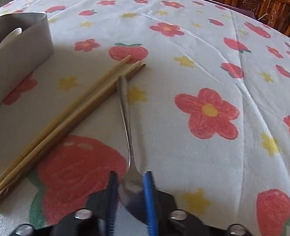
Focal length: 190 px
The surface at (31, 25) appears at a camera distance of 21cm.
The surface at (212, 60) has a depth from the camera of 25cm.
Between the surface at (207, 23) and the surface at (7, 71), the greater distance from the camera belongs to the surface at (207, 23).
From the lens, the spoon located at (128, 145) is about 15cm away.
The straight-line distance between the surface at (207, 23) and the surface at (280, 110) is 24cm.
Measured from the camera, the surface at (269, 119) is 19cm away.
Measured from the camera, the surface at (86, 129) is 16cm away.
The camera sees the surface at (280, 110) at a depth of 20cm.
